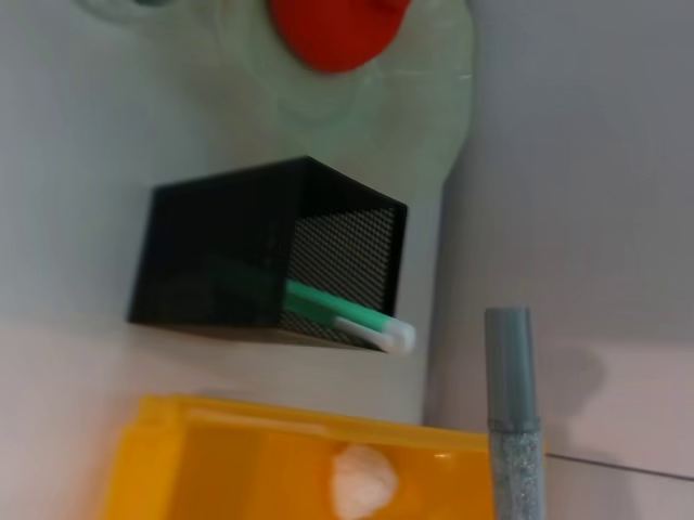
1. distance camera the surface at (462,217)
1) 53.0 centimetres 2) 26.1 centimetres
1) 53.0 centimetres
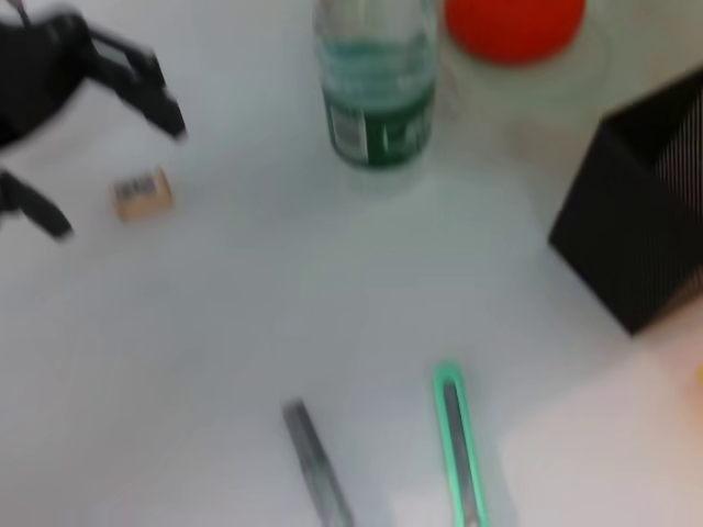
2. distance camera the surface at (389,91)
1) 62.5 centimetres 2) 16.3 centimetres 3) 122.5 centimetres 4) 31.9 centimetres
4) 31.9 centimetres
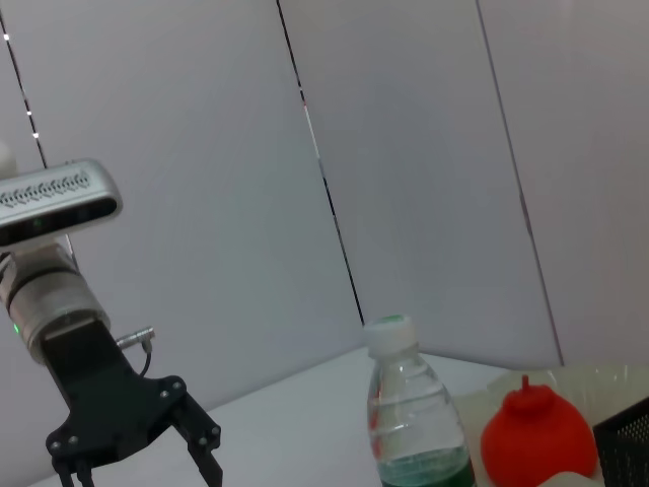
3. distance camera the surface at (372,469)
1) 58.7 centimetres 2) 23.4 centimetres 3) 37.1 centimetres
1) 58.7 centimetres
